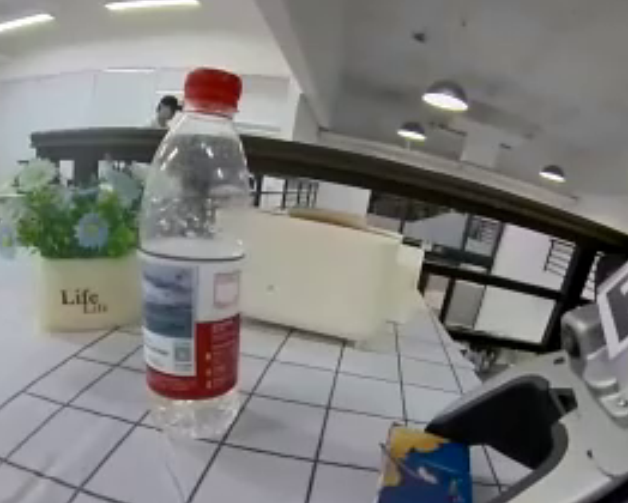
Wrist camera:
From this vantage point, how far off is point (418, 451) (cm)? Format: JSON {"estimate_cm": 18}
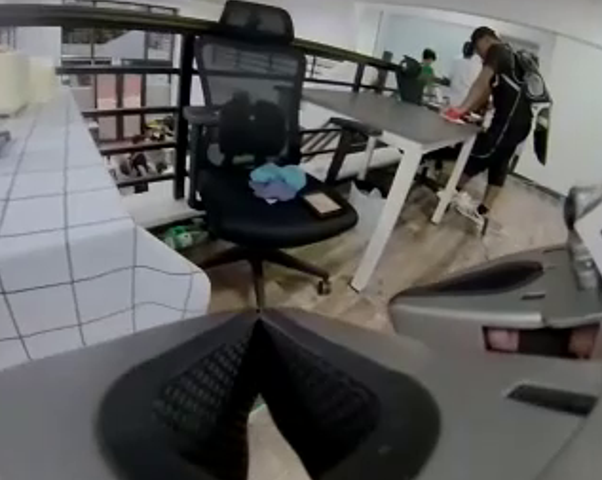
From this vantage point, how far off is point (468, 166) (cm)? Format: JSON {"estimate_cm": 198}
